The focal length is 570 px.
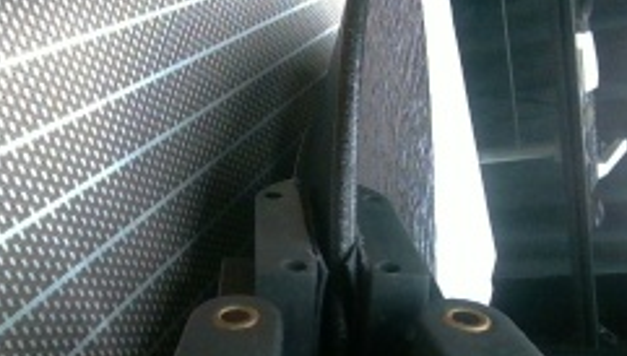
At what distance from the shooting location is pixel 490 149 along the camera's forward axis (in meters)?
1.793

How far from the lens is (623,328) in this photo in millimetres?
1473

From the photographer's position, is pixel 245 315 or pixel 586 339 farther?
pixel 586 339

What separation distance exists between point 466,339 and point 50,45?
0.289 feet

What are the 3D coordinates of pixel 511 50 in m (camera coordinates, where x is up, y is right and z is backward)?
(0.388, 0.602, -1.810)

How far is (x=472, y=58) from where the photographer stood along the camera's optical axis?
1.838m

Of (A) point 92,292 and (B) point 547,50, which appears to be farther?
(B) point 547,50

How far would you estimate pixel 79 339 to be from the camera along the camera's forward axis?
4.02 inches

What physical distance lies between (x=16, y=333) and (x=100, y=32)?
2.44 inches

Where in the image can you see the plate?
(381,126)

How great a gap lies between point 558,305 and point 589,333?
0.294 metres

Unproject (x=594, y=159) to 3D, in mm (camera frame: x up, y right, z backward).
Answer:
(38, 620, -1305)

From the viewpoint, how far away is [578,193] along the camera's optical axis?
47.33 inches

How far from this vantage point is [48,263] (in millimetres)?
98

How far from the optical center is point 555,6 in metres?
1.161

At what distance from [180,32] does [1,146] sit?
59 mm

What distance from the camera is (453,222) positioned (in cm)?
36.6

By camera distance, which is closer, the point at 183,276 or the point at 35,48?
the point at 35,48
